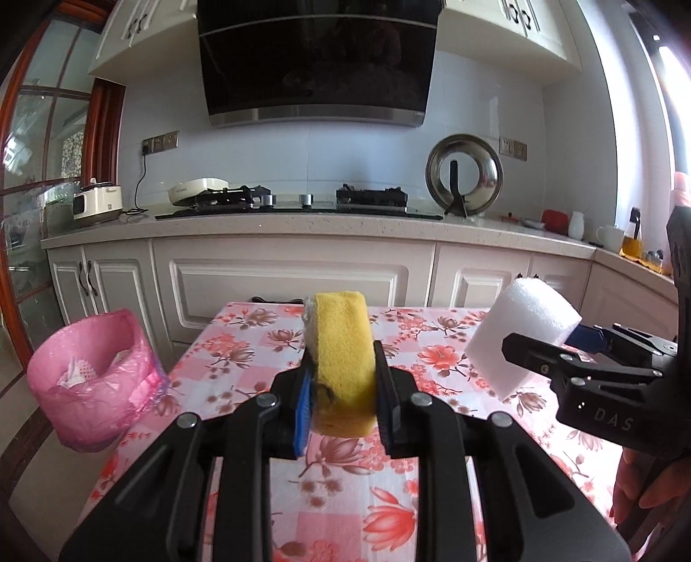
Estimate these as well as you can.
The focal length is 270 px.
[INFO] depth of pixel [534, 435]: 23.7 cm
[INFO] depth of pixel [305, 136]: 100.5 cm
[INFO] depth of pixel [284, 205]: 66.1 cm
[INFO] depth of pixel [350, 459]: 23.9 cm
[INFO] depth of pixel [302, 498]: 19.0 cm
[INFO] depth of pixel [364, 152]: 102.9 cm
